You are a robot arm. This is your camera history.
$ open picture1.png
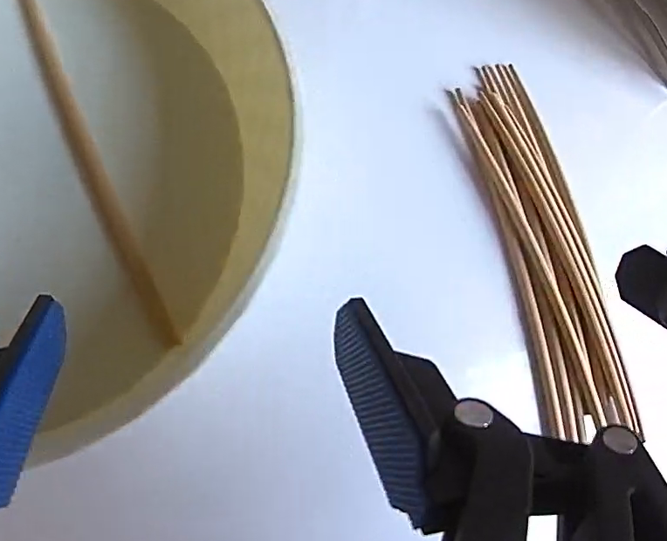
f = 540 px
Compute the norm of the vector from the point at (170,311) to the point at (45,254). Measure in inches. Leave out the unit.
2.3
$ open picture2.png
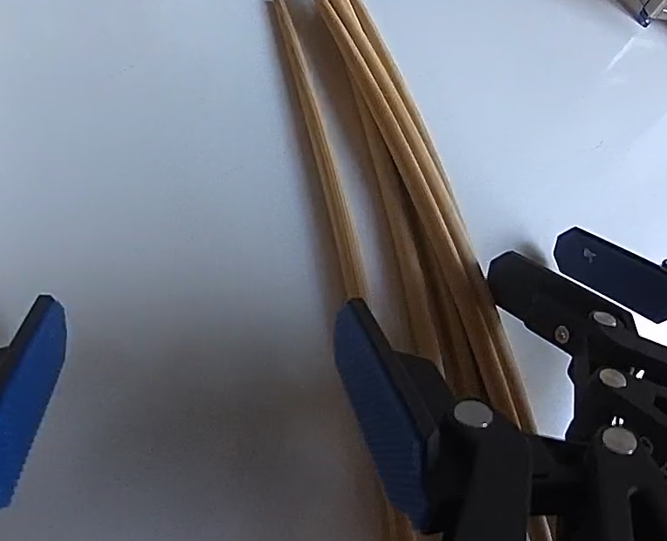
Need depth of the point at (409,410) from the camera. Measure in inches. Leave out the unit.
3.5
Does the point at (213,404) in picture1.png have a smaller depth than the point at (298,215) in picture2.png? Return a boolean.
False
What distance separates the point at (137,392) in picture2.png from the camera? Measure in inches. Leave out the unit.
5.4
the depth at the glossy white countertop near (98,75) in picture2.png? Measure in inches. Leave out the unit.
6.4
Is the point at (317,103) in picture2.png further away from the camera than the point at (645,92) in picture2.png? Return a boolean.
False
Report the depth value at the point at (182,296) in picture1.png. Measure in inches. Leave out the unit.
8.4
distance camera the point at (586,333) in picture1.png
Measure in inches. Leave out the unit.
12.2
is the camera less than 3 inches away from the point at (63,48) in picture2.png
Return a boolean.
False
